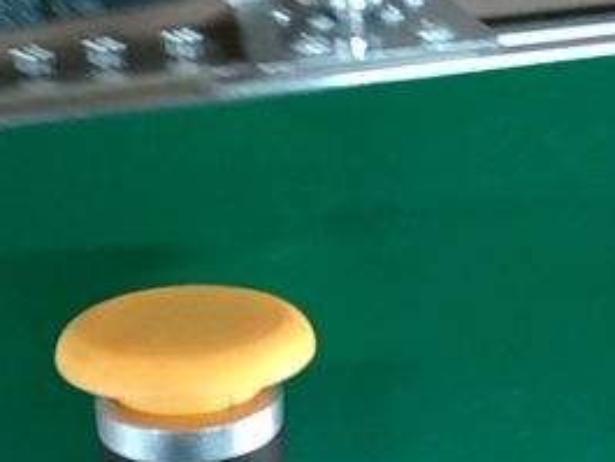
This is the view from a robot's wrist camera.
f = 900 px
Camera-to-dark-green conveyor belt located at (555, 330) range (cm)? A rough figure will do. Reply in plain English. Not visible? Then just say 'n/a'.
It's about 20 cm away.
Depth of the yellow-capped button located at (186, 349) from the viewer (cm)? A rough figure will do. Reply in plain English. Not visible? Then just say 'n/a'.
13 cm.
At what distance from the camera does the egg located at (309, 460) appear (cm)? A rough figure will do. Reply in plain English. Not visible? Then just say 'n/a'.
n/a
